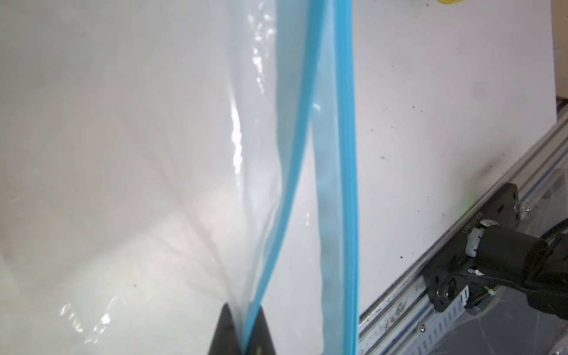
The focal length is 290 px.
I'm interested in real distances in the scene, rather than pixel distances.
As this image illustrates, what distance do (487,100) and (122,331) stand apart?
0.470m

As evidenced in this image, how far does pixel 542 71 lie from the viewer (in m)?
0.465

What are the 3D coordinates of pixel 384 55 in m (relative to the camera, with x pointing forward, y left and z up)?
(0.296, -0.097, 0.113)

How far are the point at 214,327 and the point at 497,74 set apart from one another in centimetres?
44.0

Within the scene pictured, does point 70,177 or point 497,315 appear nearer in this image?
point 70,177

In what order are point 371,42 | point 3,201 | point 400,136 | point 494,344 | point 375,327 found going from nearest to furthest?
point 3,201 → point 371,42 → point 400,136 → point 375,327 → point 494,344

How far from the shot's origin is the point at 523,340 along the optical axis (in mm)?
591

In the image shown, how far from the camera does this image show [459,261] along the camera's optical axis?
0.422m

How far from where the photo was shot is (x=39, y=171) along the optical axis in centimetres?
16.1

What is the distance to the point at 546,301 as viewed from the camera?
0.363 m

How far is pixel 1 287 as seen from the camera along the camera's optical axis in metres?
0.162

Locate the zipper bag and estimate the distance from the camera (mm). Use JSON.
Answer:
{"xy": [51, 119], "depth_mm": 159}

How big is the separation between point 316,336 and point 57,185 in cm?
27.8

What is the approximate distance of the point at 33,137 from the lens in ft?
0.510

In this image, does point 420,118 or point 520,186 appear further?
point 520,186

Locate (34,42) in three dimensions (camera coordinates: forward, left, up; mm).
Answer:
(146, 146, 74)

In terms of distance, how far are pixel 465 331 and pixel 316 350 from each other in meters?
0.272

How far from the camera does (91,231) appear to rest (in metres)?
0.184
